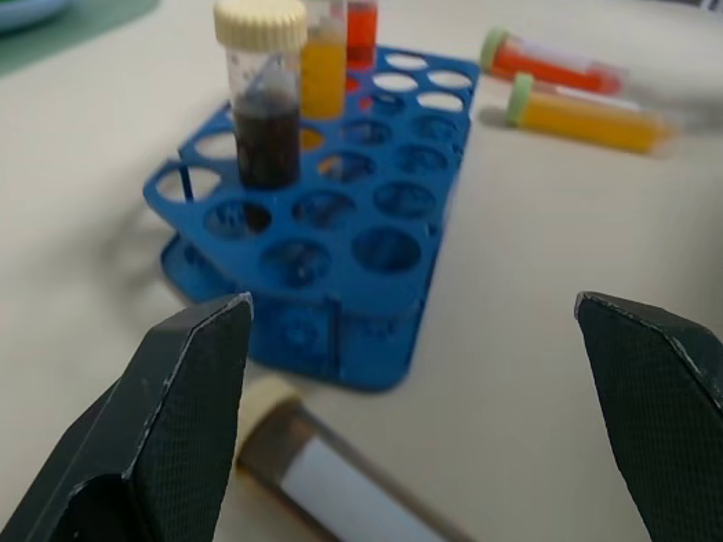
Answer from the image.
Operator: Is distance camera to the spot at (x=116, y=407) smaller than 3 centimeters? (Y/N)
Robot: N
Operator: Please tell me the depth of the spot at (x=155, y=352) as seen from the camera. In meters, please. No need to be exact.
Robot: 0.07 meters
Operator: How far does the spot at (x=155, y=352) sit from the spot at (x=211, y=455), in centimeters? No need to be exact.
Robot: 2 centimeters
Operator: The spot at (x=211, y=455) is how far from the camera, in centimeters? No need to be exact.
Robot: 8 centimeters
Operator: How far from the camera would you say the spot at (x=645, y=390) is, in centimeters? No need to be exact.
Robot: 8 centimeters
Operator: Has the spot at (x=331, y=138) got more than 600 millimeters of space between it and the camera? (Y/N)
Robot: N
